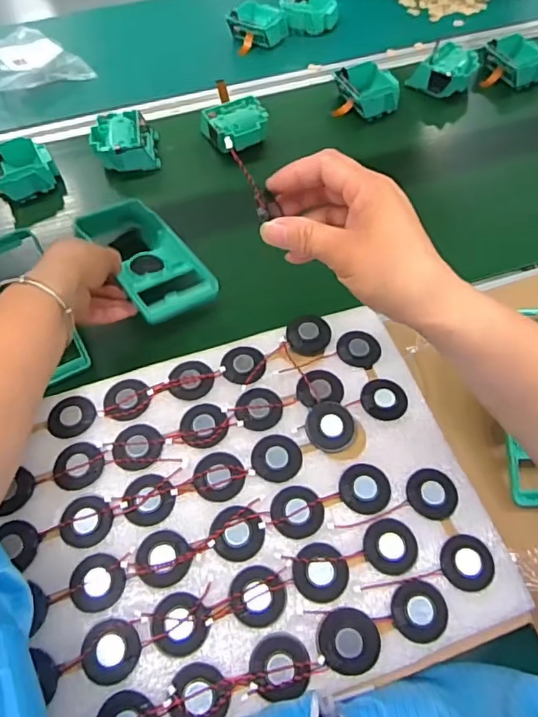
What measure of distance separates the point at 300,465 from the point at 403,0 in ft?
3.030

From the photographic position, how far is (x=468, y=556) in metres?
0.339

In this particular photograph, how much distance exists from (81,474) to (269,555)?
0.139 m

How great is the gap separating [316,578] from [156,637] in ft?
0.333

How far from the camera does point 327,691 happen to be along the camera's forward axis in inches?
11.84

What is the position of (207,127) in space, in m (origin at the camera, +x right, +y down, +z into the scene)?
(-0.082, -0.309, 0.709)

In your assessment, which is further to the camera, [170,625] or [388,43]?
[388,43]

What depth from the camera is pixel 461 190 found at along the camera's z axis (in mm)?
815

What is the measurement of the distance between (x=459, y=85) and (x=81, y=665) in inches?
32.54

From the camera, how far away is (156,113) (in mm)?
774

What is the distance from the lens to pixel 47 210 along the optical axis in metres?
0.696

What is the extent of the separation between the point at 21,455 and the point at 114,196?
0.432 meters

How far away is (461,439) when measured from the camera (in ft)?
1.571

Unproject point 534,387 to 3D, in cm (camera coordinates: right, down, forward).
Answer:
(14.6, 1.6, 29.2)

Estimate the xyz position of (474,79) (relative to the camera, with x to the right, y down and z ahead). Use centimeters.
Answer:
(31.1, -42.2, 80.3)

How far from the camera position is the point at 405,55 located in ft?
2.609

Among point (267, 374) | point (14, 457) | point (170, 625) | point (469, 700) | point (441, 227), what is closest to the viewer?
point (469, 700)

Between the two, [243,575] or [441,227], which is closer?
[243,575]

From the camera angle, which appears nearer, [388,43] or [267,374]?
[267,374]

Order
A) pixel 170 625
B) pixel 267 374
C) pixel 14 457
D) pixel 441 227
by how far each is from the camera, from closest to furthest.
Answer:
pixel 170 625, pixel 14 457, pixel 267 374, pixel 441 227

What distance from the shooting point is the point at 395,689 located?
0.297 metres

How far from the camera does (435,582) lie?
13.02 inches

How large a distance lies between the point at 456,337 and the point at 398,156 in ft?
1.924
